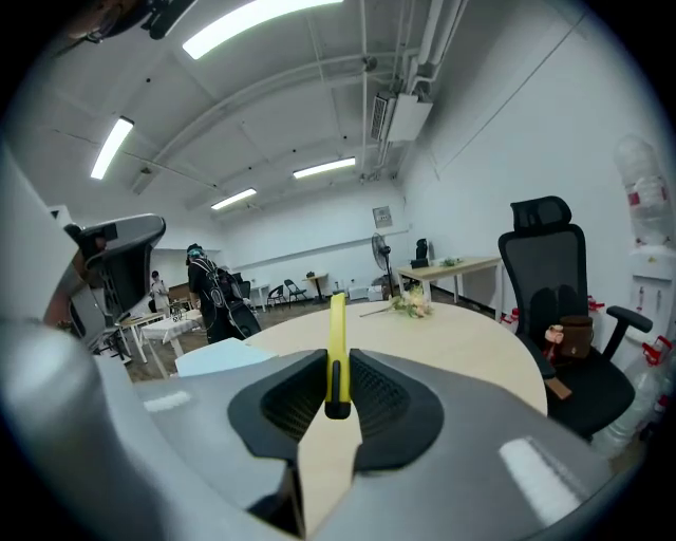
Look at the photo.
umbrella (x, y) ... not in this picture
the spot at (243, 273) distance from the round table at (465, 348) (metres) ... 5.76
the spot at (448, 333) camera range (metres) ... 0.41
